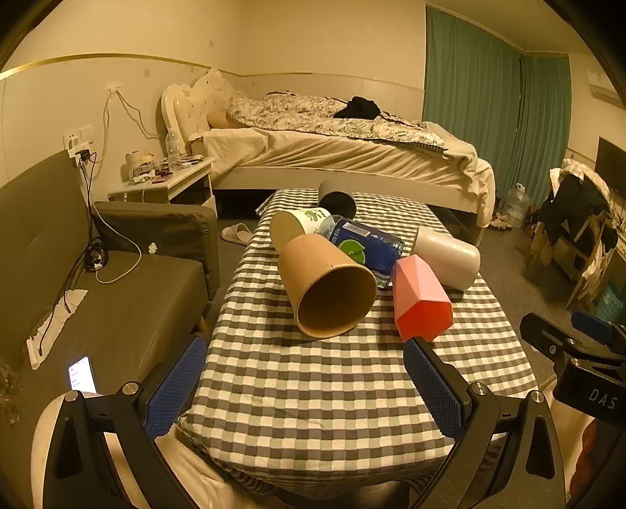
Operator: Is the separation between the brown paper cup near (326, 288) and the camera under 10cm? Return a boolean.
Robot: false
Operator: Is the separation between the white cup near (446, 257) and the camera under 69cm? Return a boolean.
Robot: true
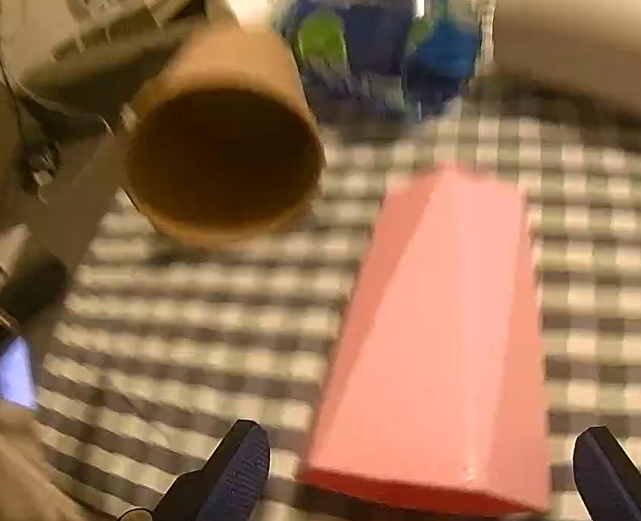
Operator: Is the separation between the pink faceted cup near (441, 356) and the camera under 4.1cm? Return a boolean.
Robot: false
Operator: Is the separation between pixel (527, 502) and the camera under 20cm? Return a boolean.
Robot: true
